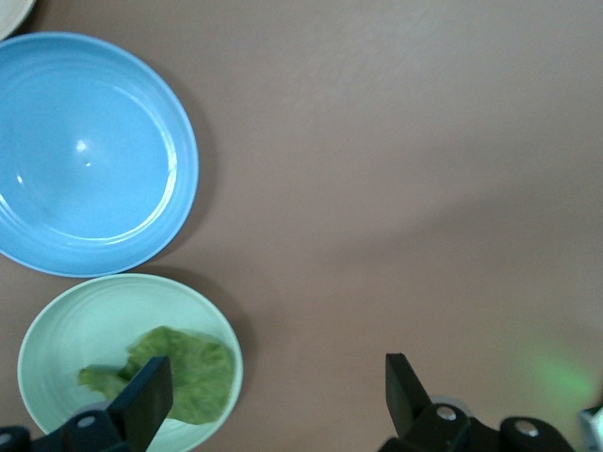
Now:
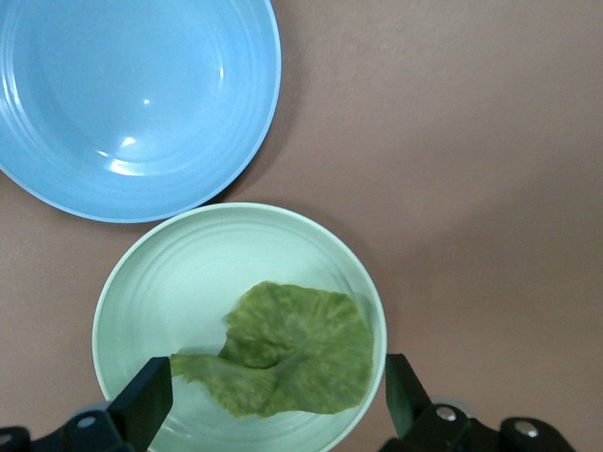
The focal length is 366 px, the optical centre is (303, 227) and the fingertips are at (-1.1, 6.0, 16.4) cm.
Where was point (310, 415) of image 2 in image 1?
[180, 423]
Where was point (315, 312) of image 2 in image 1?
[195, 353]
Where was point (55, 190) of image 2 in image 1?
[5, 242]
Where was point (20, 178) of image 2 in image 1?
out of view
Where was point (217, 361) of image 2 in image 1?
[116, 378]
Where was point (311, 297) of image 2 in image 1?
[194, 342]
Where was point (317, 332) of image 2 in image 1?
[195, 367]
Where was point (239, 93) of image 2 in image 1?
[165, 193]
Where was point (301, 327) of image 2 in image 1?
[184, 361]
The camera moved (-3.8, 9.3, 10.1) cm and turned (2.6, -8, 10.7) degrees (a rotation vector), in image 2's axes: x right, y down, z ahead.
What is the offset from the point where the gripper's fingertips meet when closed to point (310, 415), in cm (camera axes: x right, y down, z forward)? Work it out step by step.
Same point in image 1: (180, 423)
Lens distortion: small
With the camera's turn undone = (180, 423) rotated by (-2.6, 8, -10.7) degrees = (271, 453)
Parallax in x = 271 − 310 = -39 px
Pixels from centre = 271 − 303 = -32 px
Depth = (focal length × move right − pixels from centre × move ahead) / parallax = (366 × (-3.8) − (-32) × 10.1) / (-39) = (-1390.8 − (-323.2)) / (-39) = -1067.6 / (-39) = 27.4 cm
Right of the camera = (x − centre x) × depth / focal length = (310 − 303) × 27.4 / 366 = 0.5 cm
Down from the camera = (y − centre y) × depth / focal length = (415 − 227) × 27.4 / 366 = 14.1 cm
Offset = (right, down, depth) − fingertips = (0.5, 14.1, 27.4) − (-1.1, 6.0, 16.4) = (1.6, 8.1, 11.0) cm
Would the fingertips close on that exact spot? no
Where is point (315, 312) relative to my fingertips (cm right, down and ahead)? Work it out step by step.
Same point in image 1: (195, 353)
Lens distortion: small
With the camera's turn undone = (195, 353) rotated by (-2.6, 8, -10.7) degrees = (273, 381)
Parallax in y = 381 − 312 = 69 px
Pixels from centre = 381 − 227 = 154 px
Depth = (focal length × move down − pixels from centre × move ahead) / parallax = (366 × 9.3 − 154 × 10.1) / 69 = (3403.8 − 1555.4) / 69 = 1848.4 / 69 = 26.8 cm
Right of the camera = (x − centre x) × depth / focal length = (315 − 303) × 26.8 / 366 = 0.9 cm
Down from the camera = (y − centre y) × depth / focal length = (312 − 227) × 26.8 / 366 = 6.2 cm
Offset = (right, down, depth) − fingertips = (0.9, 6.2, 26.8) − (-1.1, 6.0, 16.4) = (2.0, 0.2, 10.4) cm
Would the fingertips close on that exact spot? no
